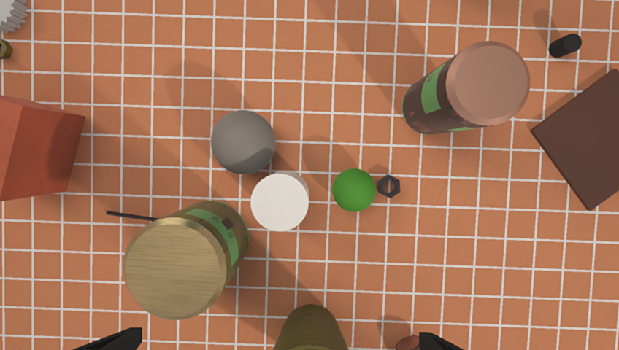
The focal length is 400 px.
lateral delta fingertips to the nut located at <395, 186>
Answer:
9 cm right
Along the gripper's pointing direction, how far is the fingertip plane from the cylinder located at <280, 200>?
Answer:
20 cm
To get the nut located at <395, 186> straight ahead of the gripper, up or down in its camera view?
Answer:
up
Would you say the ball located at <354, 189> is left or right of the gripper?
Answer:
right
Check whether the can located at <185, 259> lies right of the TCP. Reply YES or NO.
Answer:
NO
how far left or right do the fingers have to go to be in line with the can located at <468, 90>
Answer:
11 cm right
how far to the driver bit from the fingertips
Answer:
31 cm
For the fingertips to meet the ball located at <243, 142>, what sideways, vertical and forward/back shift is required?
Answer:
5 cm left, 7 cm up, 21 cm forward
